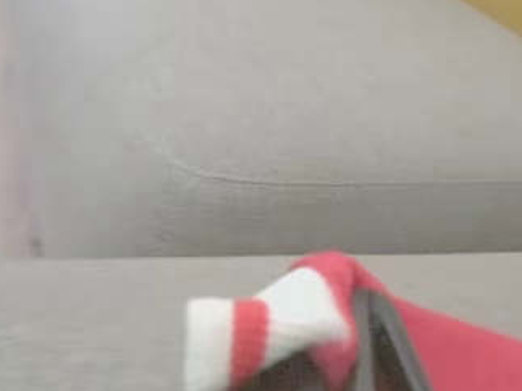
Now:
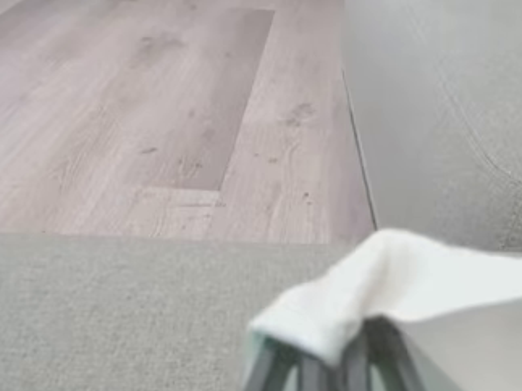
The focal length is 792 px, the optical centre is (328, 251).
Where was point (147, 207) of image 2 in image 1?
out of view
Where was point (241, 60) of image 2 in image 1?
out of view
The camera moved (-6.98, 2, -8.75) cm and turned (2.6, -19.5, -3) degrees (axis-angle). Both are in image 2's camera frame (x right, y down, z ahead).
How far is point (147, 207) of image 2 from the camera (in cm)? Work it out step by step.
In image 1: out of view, so can't triangulate
Depth ≈ 122.7 cm
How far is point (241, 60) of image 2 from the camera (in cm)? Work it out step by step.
In image 1: out of view, so can't triangulate
Depth ≈ 189.3 cm
